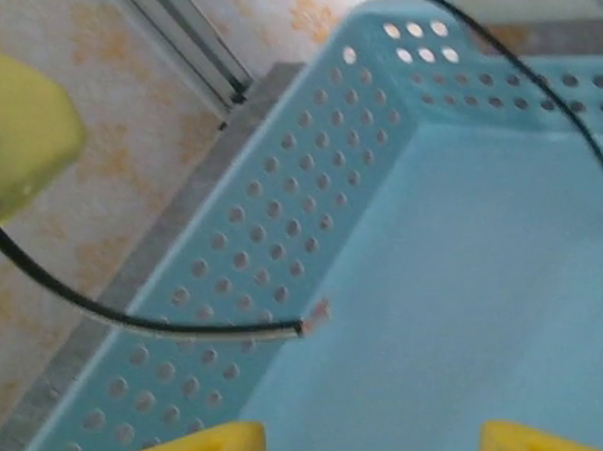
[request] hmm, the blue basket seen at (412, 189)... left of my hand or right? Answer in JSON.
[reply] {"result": "right"}
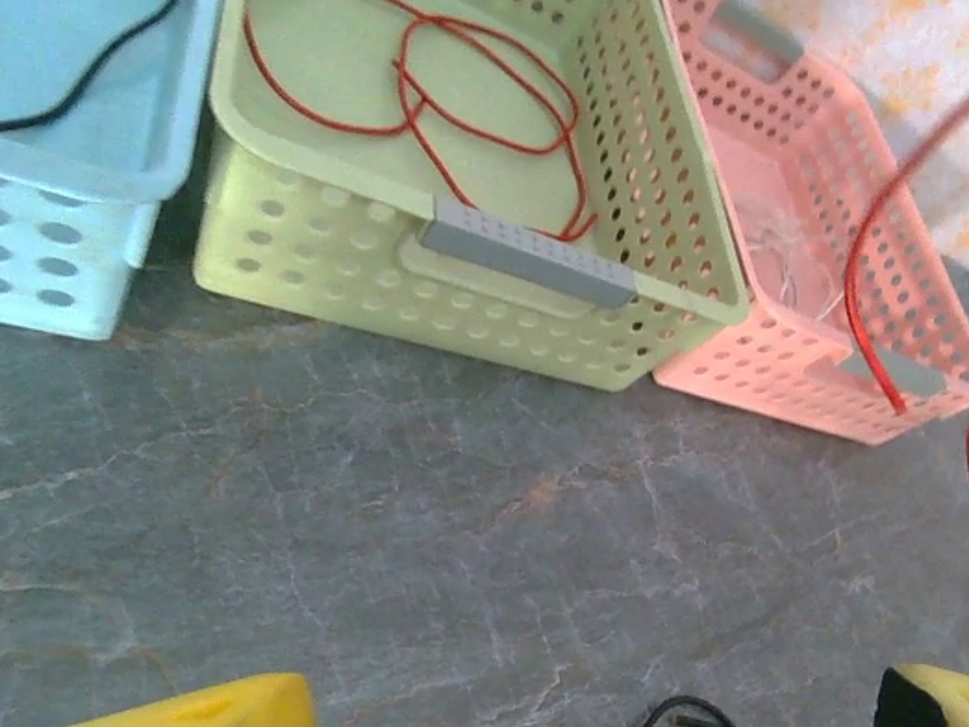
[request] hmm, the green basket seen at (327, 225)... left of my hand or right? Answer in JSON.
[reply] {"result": "left"}
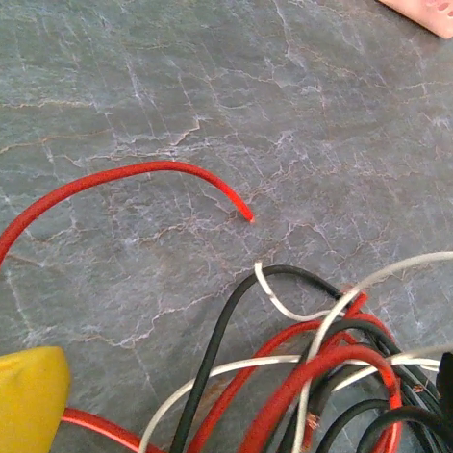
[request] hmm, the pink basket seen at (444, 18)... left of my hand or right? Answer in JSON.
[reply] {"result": "right"}
